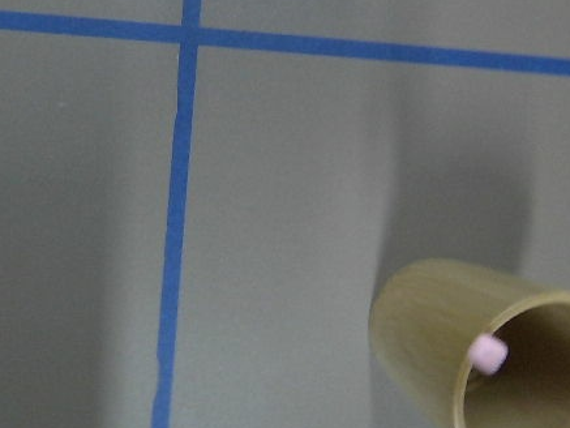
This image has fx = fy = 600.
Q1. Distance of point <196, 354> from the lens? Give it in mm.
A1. Maybe 341 millimetres.

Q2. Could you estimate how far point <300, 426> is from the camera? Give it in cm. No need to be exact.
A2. I'd say 35 centimetres.

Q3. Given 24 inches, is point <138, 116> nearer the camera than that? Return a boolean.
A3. true

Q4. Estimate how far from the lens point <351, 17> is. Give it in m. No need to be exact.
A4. I'd say 0.34 metres.

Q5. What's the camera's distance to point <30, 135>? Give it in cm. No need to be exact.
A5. It's about 33 centimetres away.

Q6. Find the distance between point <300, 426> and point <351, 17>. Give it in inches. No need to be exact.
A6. 9 inches

